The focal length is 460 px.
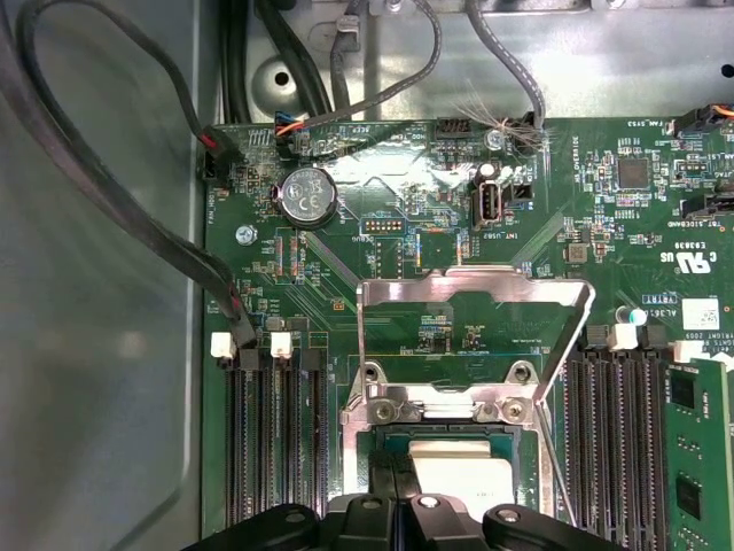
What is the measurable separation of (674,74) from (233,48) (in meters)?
0.18

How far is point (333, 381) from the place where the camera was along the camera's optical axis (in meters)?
0.17

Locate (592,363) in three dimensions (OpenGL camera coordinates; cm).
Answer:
(7.9, -2.9, -15.8)

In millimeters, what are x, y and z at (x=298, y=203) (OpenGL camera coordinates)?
(-25, 28, -167)

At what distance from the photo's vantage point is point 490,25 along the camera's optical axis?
19.0 centimetres

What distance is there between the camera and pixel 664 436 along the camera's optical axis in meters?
0.16

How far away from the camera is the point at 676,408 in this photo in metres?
0.15

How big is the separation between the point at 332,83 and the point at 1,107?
13.0 centimetres

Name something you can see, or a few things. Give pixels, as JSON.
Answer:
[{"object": "cpu cover", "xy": [477, 280]}]

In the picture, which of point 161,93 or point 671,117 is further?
point 671,117

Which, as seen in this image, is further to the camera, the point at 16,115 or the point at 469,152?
the point at 469,152

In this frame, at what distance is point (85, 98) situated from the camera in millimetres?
108

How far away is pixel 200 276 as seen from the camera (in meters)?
0.12

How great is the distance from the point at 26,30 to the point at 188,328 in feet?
0.34

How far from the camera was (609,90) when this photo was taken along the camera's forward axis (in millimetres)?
185

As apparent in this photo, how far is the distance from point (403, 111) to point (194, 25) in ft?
0.28

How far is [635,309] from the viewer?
0.524 ft

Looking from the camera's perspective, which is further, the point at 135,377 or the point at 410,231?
the point at 410,231
